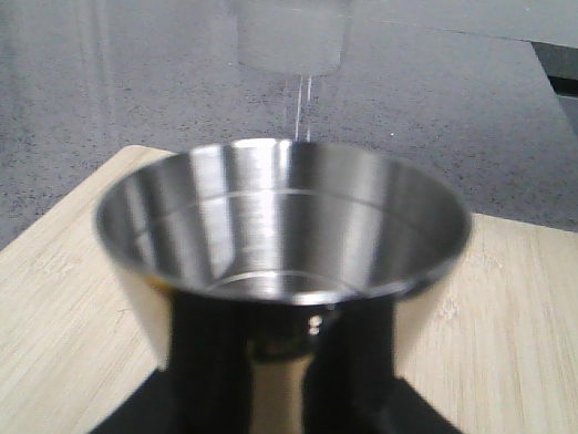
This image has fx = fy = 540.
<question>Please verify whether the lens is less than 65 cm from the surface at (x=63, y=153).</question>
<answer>Yep.</answer>
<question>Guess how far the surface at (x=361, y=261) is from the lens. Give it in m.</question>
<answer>0.112 m.</answer>
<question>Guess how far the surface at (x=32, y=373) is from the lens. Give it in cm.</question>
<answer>18.9 cm.</answer>
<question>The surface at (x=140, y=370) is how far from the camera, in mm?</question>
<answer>195 mm.</answer>
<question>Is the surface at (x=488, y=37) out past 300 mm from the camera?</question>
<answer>Yep.</answer>
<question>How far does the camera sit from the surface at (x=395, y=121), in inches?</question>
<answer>17.4 in.</answer>
